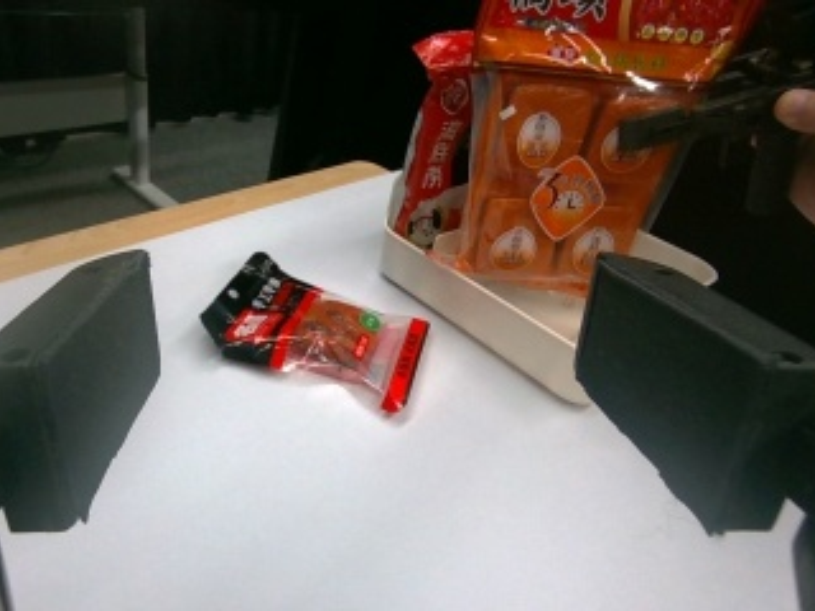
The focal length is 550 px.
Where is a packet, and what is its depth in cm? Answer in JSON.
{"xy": [283, 324], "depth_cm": 38.9}
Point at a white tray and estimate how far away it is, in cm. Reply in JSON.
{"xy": [523, 322], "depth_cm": 39.5}
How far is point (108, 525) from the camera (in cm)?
26.8
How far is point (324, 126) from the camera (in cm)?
155.9
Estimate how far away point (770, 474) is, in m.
0.07
